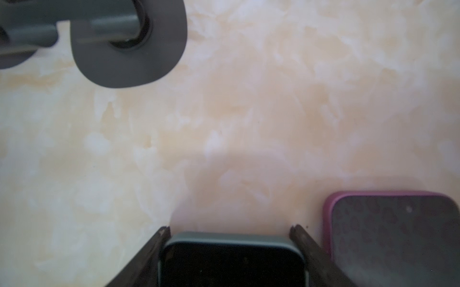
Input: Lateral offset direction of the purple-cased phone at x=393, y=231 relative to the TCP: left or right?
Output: right
